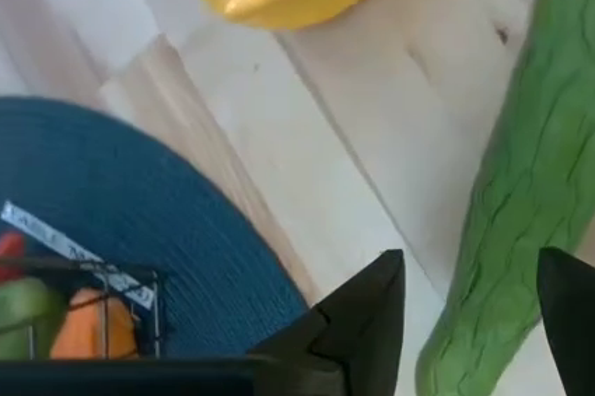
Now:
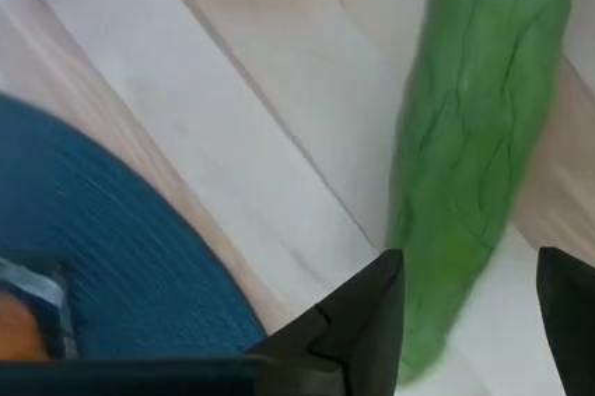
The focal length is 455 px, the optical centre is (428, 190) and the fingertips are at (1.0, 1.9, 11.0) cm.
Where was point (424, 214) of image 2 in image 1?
[490, 271]
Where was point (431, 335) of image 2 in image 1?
[486, 379]
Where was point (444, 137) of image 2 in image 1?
[516, 209]
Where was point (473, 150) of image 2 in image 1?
[540, 223]
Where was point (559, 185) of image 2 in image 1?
out of view
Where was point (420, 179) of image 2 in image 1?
[489, 243]
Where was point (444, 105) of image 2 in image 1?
[518, 183]
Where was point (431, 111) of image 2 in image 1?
[507, 187]
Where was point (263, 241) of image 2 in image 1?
[337, 274]
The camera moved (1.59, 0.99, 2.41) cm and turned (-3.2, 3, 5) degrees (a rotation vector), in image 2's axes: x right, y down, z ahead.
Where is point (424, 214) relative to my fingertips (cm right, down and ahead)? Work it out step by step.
Same point in image 1: (490, 271)
Lens distortion: small
Without the rotation = (490, 271) rotated by (3.2, -3, -5) degrees = (471, 240)
Shift in x = 471 − 424 = 47 px
Pixels from centre = 471 − 428 = 43 px
Depth = (focal length × move right − pixels from centre × move ahead) / shift = (455 × 1.59 − 43 × 2.41) / 47 = (723.45 − 103.63) / 47 = 619.82 / 47 = 13.2 cm
Right of the camera = (x − centre x) × depth / focal length = (424 − 428) × 13.2 / 455 = -0.1 cm
Down from the camera = (y − centre y) × depth / focal length = (214 − 190) × 13.2 / 455 = 0.7 cm
Offset = (right, down, depth) − fingertips = (-0.1, 0.7, 13.2) − (1.0, 1.9, 11.0) = (-1.1, -1.2, 2.2) cm
Between the fingers? no
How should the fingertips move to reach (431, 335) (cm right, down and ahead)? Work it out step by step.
Same point in image 1: (486, 379)
Lens distortion: small
Without the rotation = (486, 379) rotated by (3.2, -3, -5) degrees = (476, 344)
Shift in x = 476 − 431 = 45 px
Pixels from centre = 476 − 428 = 48 px
Depth = (focal length × move right − pixels from centre × move ahead) / shift = (455 × 1.59 − 48 × 2.41) / 45 = (723.45 − 115.68) / 45 = 607.77 / 45 = 13.5 cm
Right of the camera = (x − centre x) × depth / focal length = (431 − 428) × 13.5 / 455 = 0.1 cm
Down from the camera = (y − centre y) × depth / focal length = (335 − 190) × 13.5 / 455 = 4.3 cm
Offset = (right, down, depth) − fingertips = (0.1, 4.3, 13.5) − (1.0, 1.9, 11.0) = (-0.9, 2.4, 2.5) cm
Between the fingers? no
